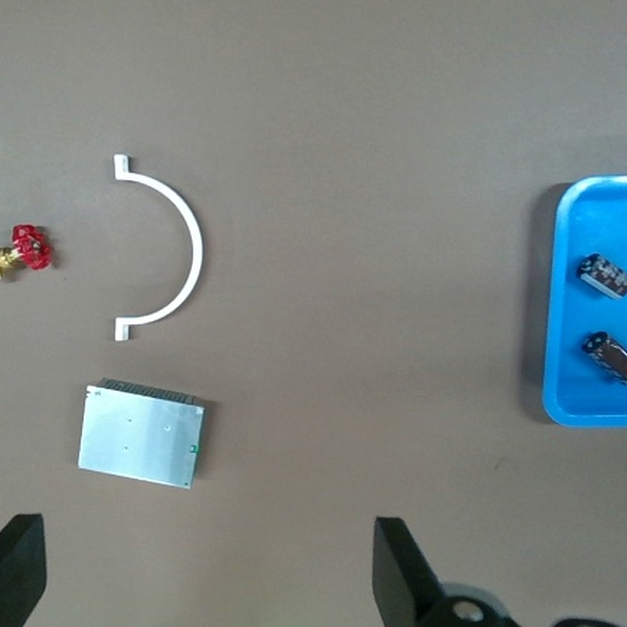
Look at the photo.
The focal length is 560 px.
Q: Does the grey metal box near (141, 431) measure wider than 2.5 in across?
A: yes
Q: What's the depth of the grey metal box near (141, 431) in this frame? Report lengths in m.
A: around 0.617 m
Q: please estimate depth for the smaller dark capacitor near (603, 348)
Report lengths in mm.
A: around 588 mm
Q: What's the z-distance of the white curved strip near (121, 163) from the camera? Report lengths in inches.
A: around 23.0 in
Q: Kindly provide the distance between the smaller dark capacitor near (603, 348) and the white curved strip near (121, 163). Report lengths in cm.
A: around 54.5 cm
